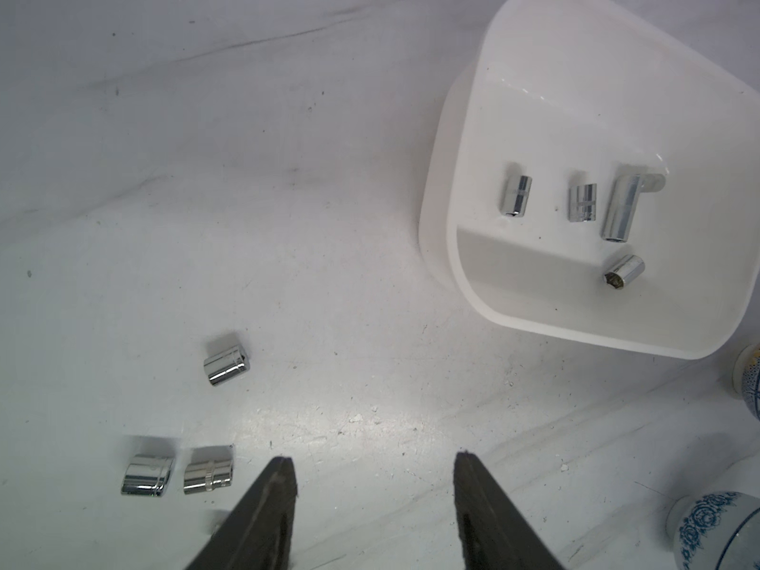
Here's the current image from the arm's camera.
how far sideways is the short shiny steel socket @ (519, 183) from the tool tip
0.114 metres to the right.

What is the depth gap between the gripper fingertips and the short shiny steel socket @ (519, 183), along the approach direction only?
0.173 metres.

